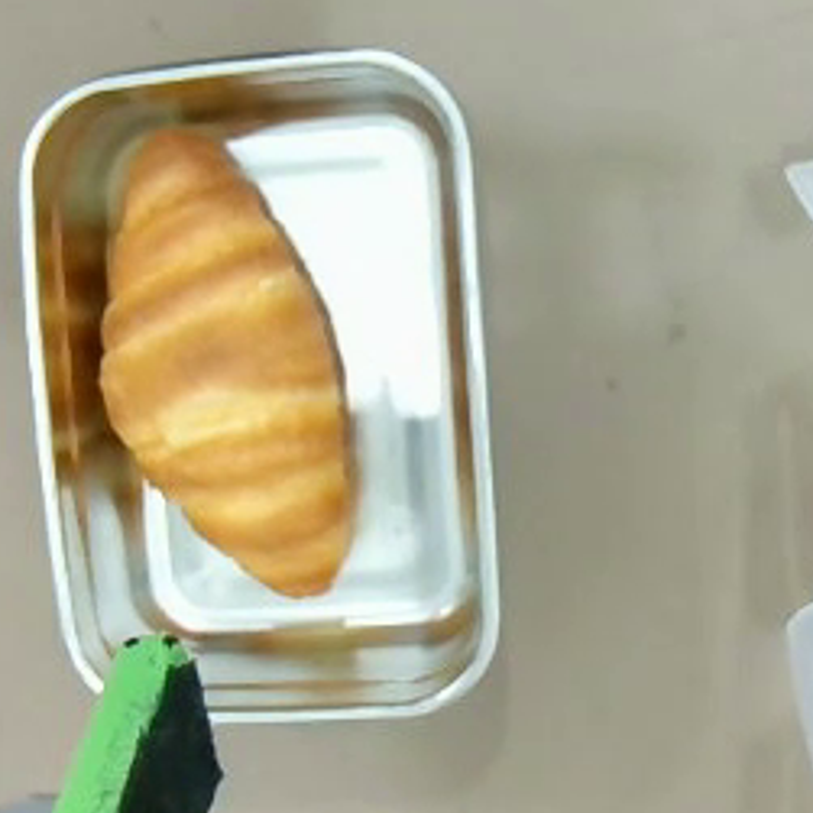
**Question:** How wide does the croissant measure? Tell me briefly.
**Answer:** Around 7.0 cm across.

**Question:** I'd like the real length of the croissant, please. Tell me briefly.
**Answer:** Around 13.6 cm long.

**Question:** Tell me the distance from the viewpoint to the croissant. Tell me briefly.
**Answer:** Approximately 32.3 cm.

